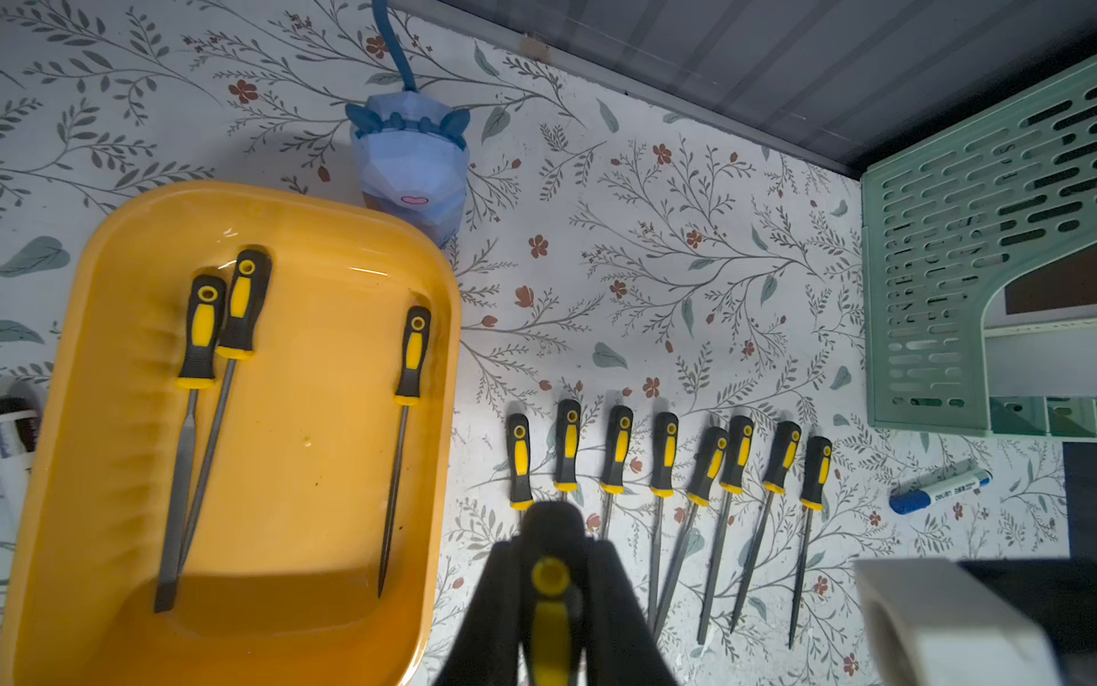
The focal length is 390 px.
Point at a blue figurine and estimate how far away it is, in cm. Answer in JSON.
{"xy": [409, 167], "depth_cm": 18.4}
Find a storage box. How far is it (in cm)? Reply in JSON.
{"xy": [309, 453], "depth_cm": 24.0}
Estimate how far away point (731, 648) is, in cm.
31.7
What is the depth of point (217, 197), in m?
0.189
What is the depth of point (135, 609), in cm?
20.2
